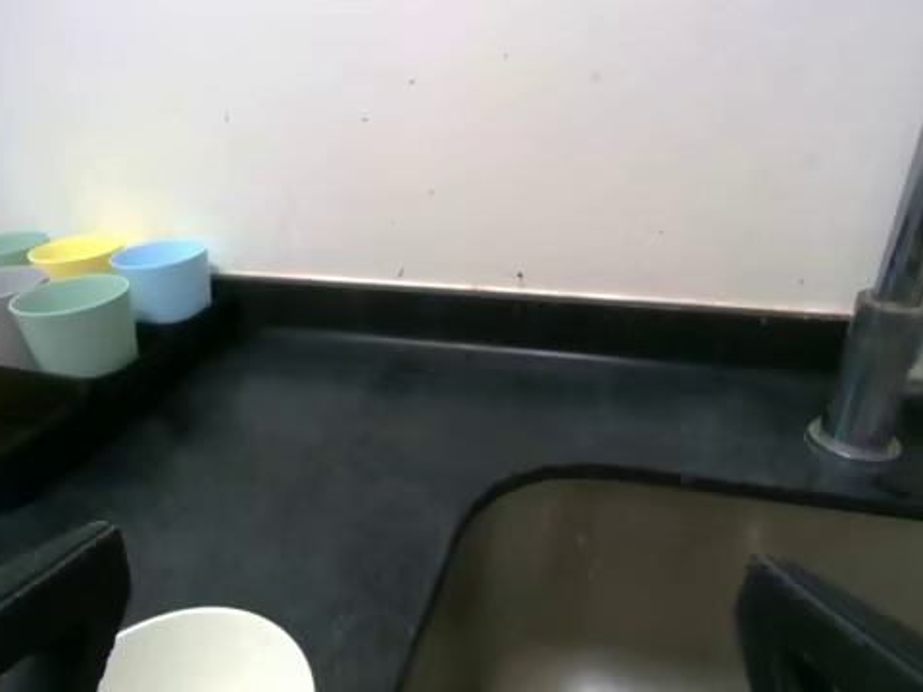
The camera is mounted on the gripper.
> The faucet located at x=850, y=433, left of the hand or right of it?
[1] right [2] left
1
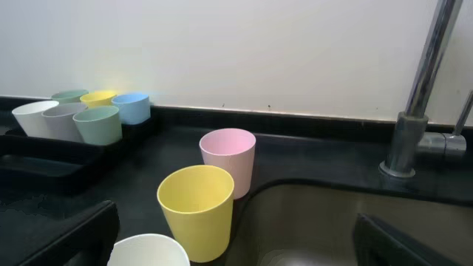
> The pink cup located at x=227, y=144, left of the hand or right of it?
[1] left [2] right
1
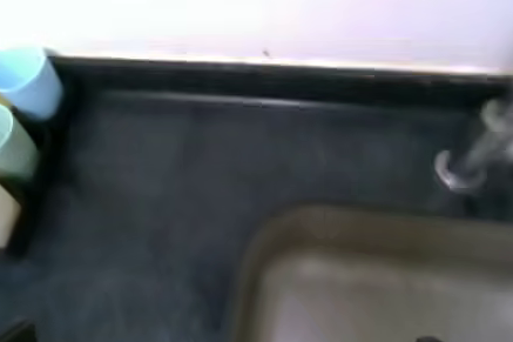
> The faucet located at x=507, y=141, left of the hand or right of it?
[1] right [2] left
1
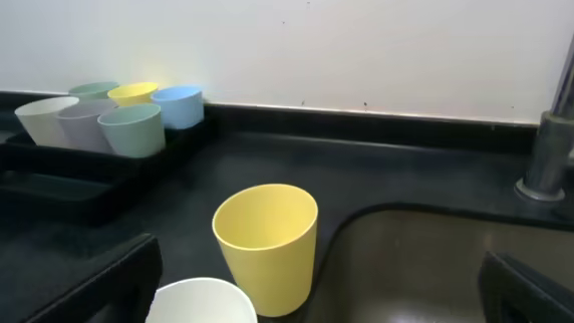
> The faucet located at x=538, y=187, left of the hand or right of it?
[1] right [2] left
1
